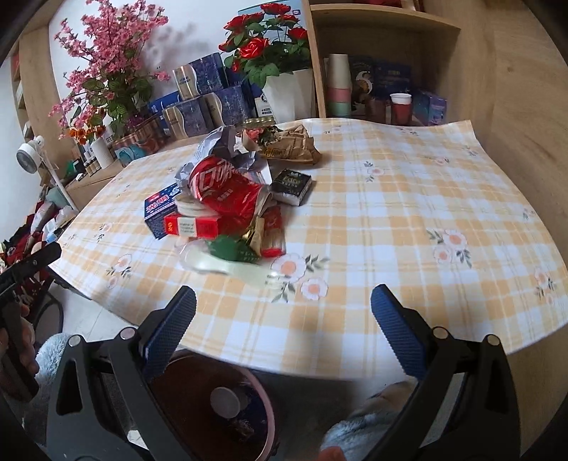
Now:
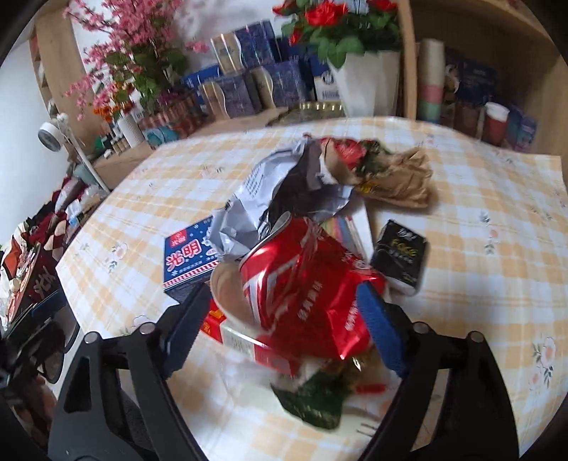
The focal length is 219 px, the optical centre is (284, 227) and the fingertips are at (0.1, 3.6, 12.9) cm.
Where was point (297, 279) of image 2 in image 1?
[216, 181]
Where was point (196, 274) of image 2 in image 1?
[165, 207]
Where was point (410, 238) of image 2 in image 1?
[296, 175]
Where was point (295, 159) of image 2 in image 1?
[219, 134]
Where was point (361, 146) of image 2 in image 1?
[261, 128]
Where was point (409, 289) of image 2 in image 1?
[295, 200]
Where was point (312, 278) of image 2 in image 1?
[227, 187]
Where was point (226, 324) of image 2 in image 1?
[180, 216]
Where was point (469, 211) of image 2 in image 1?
[356, 162]
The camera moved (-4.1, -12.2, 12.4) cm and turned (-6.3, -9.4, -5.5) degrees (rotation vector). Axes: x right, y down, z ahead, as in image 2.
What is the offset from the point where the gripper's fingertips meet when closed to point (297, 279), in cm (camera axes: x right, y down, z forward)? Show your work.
Match in image 1: (216, 181)
Lens distortion: small
With the camera's turn undone = (216, 181) rotated by (6.3, 9.4, 5.5) degrees = (258, 153)
Parallax in y = 153 - 279 = -126 px
Pixels from centre = 153 - 227 = -74 px
Depth = (focal length * move down - pixels from centre * move ahead) / parallax = (219 * (-12.2) - (-74) * 12.4) / (-126) = (-2671.8 - (-917.6)) / (-126) = -1754.2 / (-126) = 13.9 cm
Right of the camera = (x - centre x) * depth / focal length = (297 - 284) * 13.9 / 219 = 0.8 cm
Down from the camera = (y - centre y) * depth / focal length = (279 - 227) * 13.9 / 219 = 3.3 cm
Offset = (right, down, depth) - fingertips = (0.8, 3.3, 13.9) - (0.1, 3.6, 12.9) = (0.7, -0.3, 1.0) cm
Between the fingers? maybe
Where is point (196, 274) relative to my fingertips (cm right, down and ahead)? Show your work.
Match in image 1: (165, 207)
Lens distortion: too large to triangulate
Depth by eye ≈ 19.0 cm
Right of the camera ≈ -8.2 cm
Down from the camera ≈ 4.4 cm
Offset = (right, down, depth) - fingertips = (-8.2, 4.4, 19.0) - (0.1, 3.6, 12.9) = (-8.3, 0.8, 6.1) cm
Between the fingers? no
